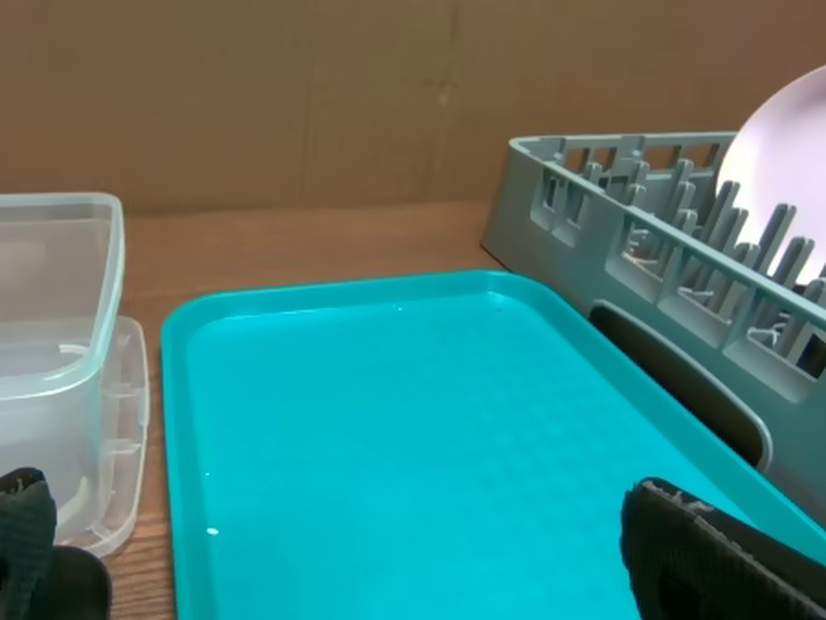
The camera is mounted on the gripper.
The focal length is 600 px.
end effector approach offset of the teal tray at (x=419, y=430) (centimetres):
20.8
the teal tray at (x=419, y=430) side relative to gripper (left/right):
right
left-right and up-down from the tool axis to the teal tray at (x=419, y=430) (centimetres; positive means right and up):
4.6, -15.5
